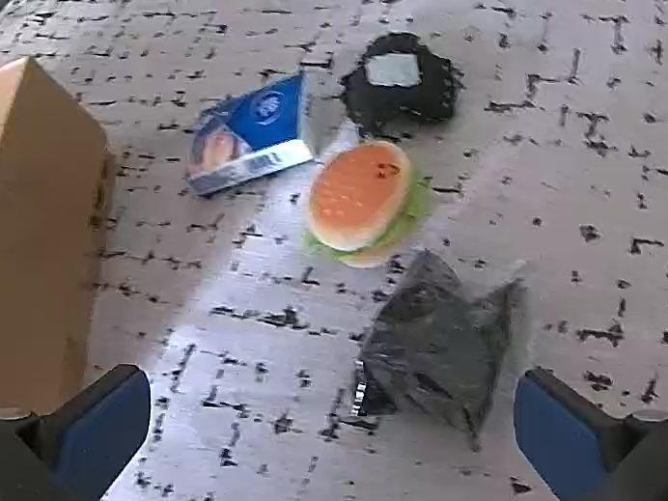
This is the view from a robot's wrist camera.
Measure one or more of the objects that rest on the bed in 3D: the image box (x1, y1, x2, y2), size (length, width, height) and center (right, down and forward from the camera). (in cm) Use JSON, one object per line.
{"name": "black plastic bag", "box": [359, 251, 521, 442], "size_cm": [6.0, 5.0, 4.3], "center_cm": [4.3, 3.7, 26.4]}
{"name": "blue box", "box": [186, 71, 316, 195], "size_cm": [7.0, 4.7, 2.2], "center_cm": [-4.3, -6.0, 37.5]}

